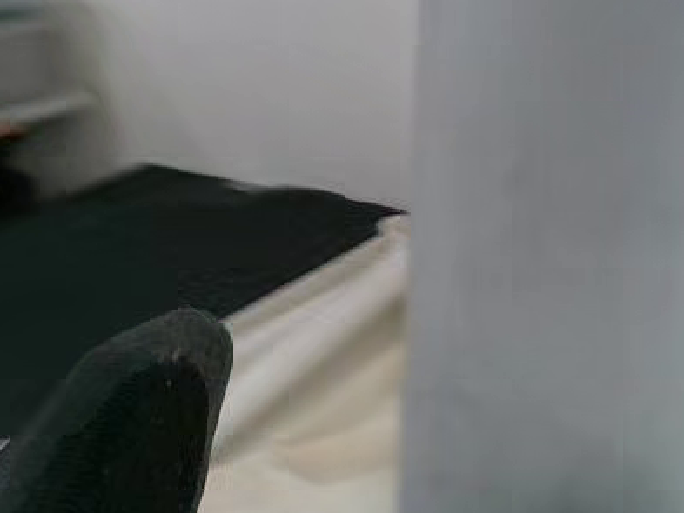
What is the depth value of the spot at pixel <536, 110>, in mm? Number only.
56
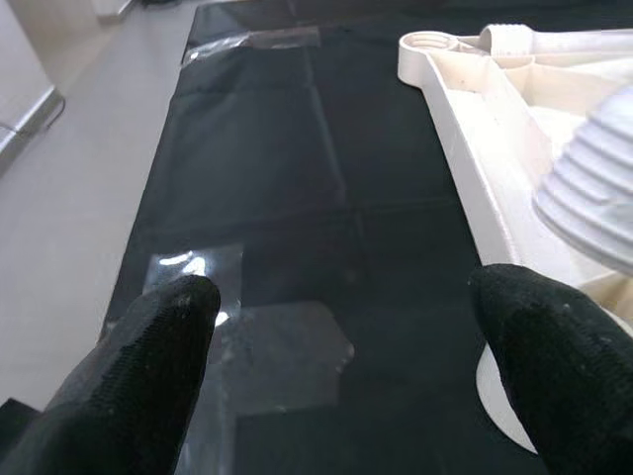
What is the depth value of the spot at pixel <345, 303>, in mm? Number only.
249
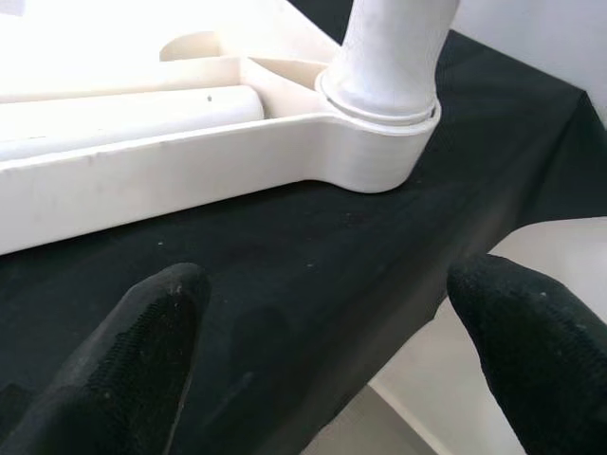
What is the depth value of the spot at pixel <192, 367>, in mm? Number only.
88
